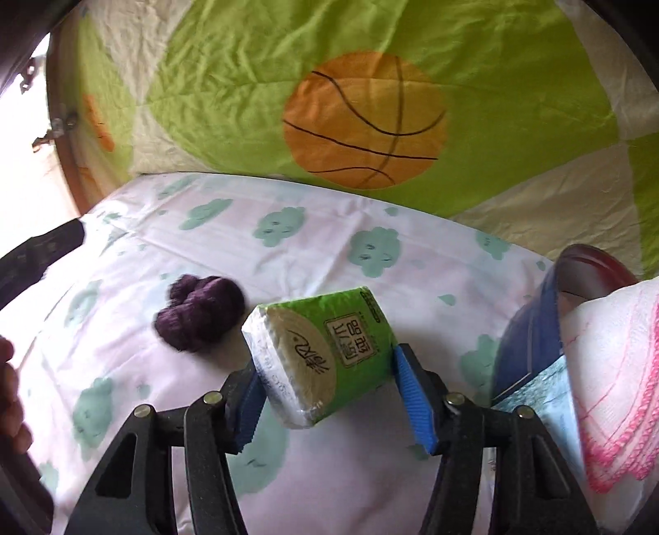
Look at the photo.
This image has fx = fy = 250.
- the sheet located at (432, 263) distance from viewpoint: 20.2 centimeters
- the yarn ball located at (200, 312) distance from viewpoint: 12.0 centimeters
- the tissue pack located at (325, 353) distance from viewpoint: 9.1 centimeters
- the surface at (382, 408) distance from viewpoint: 12.1 centimeters
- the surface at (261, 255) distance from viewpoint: 20.1 centimeters
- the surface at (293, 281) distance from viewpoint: 18.3 centimeters
